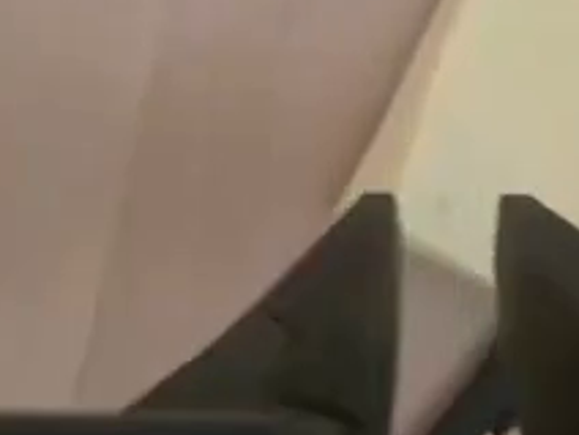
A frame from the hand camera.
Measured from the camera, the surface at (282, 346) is 2.8 inches away.
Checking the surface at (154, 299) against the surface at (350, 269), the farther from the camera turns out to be the surface at (154, 299).
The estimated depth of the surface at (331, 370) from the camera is 2.7 inches.
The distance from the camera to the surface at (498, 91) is 7.1 inches.
